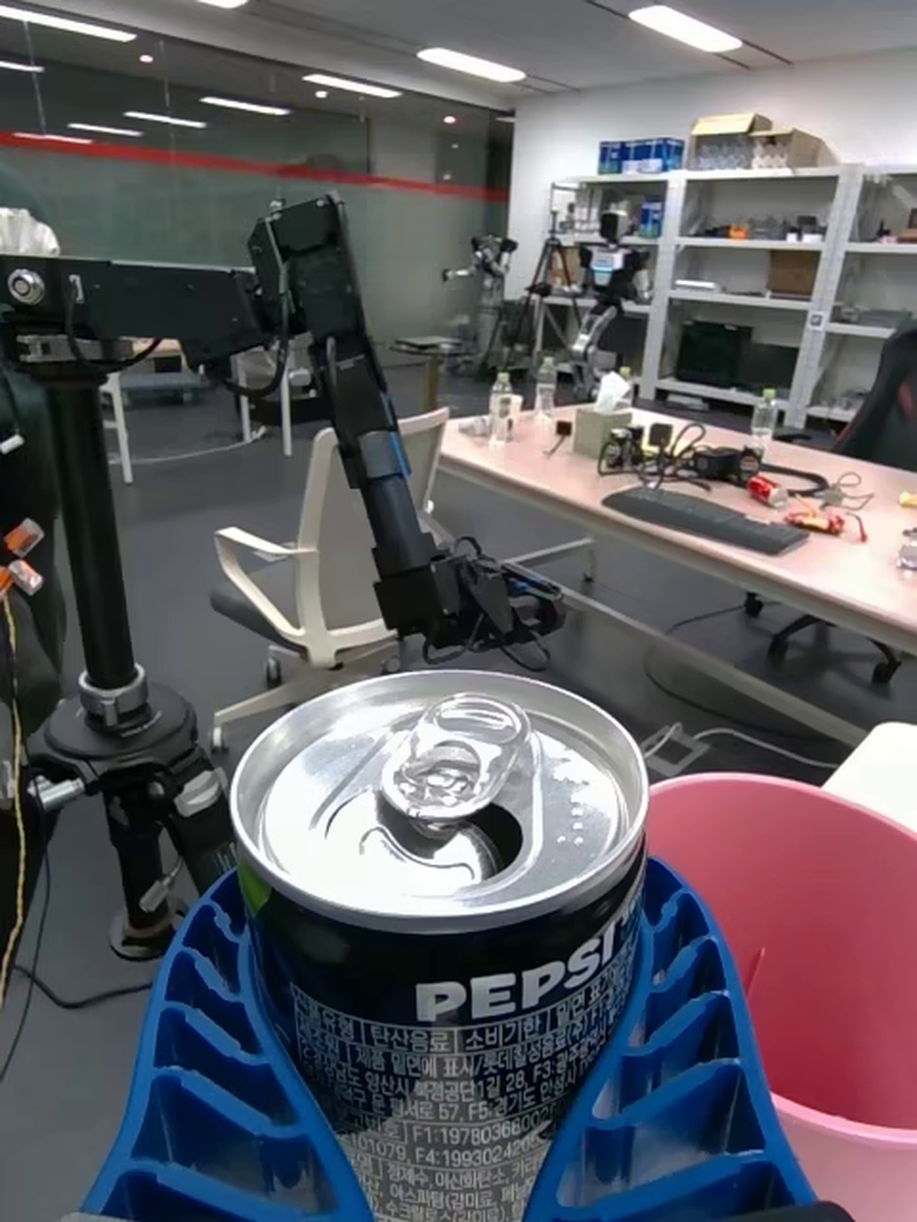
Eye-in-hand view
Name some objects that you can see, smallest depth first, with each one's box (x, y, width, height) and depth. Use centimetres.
- pink plastic bin: [648, 775, 269, 447], 35.4 cm
- black tripod: [15, 336, 220, 623], 52.2 cm
- black keyboard: [604, 487, 204, 69], 168.2 cm
- beige office chair: [210, 409, 239, 341], 174.0 cm
- tissue box: [573, 407, 59, 55], 215.7 cm
- clear plastic bottle: [751, 390, 28, 63], 217.7 cm
- clear plastic bottle: [489, 370, 23, 77], 230.1 cm
- clear plastic bottle: [535, 355, 23, 73], 264.7 cm
- cardboard box: [751, 126, 84, 44], 596.0 cm
- white metal shelf: [672, 166, 170, 15], 597.6 cm
- white metal shelf: [827, 323, 67, 19], 603.8 cm
- cardboard box: [768, 246, 52, 52], 621.9 cm
- cardboard box: [688, 113, 86, 57], 627.5 cm
- white metal shelf: [669, 288, 141, 25], 629.1 cm
- white metal shelf: [676, 237, 147, 17], 646.6 cm
- white metal shelf: [655, 376, 103, 31], 715.8 cm

